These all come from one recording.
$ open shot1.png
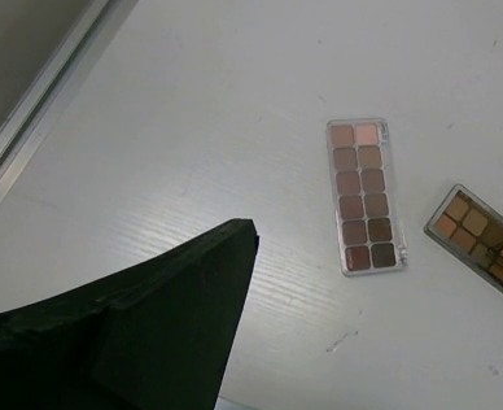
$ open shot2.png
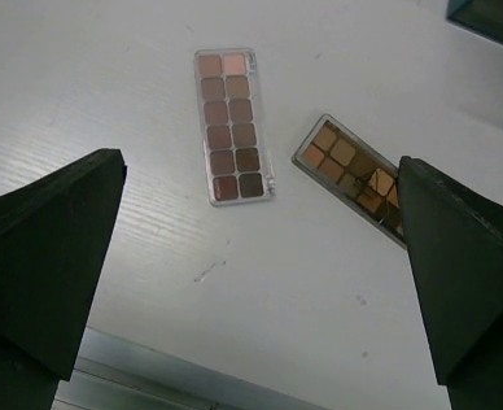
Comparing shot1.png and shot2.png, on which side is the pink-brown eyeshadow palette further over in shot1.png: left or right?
right
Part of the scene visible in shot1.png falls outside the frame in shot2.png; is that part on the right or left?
left
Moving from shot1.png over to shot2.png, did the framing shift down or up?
down
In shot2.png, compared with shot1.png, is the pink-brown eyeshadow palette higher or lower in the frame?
higher
